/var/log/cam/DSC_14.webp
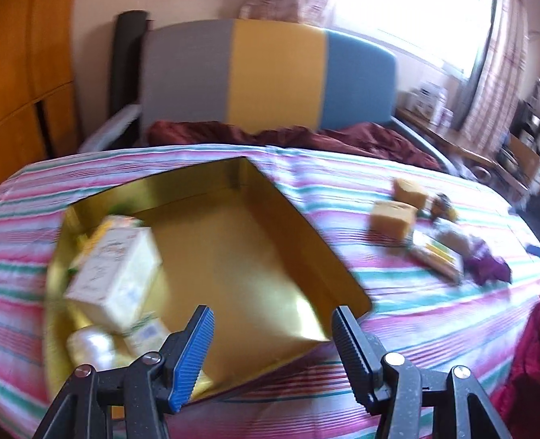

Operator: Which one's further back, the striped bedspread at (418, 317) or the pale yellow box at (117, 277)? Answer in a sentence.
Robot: The striped bedspread, it's more distant.
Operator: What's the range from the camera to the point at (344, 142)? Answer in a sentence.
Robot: Its depth is about 684 mm.
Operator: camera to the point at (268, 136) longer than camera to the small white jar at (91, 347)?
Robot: Yep
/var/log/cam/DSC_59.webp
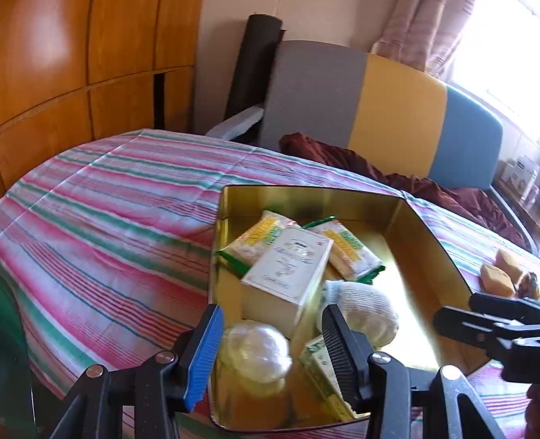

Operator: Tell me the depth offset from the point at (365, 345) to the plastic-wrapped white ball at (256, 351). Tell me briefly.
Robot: About 73 mm further away.
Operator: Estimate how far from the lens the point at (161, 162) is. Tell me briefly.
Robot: Estimated at 461 mm.
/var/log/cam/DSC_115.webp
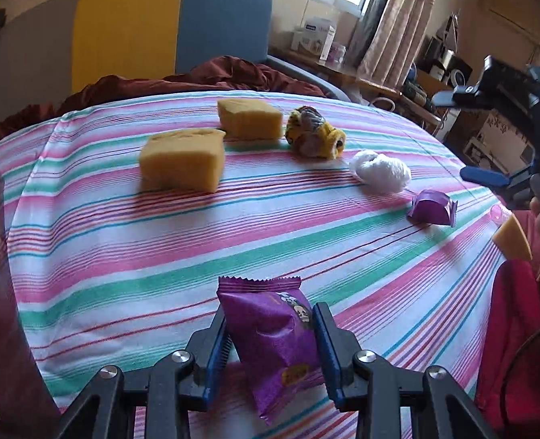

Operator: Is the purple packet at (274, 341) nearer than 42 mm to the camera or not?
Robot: Nope
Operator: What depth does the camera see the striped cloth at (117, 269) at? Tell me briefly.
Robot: Roughly 126 mm.
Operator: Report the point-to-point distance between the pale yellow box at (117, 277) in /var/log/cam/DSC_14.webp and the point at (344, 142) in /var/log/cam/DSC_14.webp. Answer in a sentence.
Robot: The distance is about 674 mm.
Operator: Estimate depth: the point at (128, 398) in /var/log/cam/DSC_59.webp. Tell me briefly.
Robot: Roughly 56 mm from the viewpoint.
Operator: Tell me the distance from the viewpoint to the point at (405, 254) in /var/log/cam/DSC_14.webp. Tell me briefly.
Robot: 312 mm from the camera.
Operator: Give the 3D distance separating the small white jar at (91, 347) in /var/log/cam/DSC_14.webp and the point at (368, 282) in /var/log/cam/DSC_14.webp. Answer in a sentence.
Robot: I'd say 287 mm.
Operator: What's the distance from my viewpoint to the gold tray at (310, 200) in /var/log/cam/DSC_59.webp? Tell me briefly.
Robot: Maybe 343 mm.
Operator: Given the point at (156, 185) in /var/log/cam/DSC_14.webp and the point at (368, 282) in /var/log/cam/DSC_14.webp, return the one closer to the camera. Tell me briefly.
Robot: Should be the point at (368, 282) in /var/log/cam/DSC_14.webp.
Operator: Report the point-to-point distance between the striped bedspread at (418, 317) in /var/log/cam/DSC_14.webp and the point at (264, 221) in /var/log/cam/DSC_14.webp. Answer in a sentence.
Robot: They're about 230 mm apart.
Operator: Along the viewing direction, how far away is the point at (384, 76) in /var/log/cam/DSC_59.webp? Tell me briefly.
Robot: Depth: 820 mm.
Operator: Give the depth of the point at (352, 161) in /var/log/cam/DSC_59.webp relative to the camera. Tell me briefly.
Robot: 605 mm or so.
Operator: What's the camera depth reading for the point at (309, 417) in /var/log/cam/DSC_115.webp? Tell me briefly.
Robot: Around 91 mm.
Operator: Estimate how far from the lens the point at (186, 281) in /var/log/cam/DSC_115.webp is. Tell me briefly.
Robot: Roughly 134 mm.
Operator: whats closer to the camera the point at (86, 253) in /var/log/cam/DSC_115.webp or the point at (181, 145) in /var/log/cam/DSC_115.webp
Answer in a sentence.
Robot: It's the point at (86, 253) in /var/log/cam/DSC_115.webp.
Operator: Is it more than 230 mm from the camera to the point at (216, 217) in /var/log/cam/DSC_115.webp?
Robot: Nope
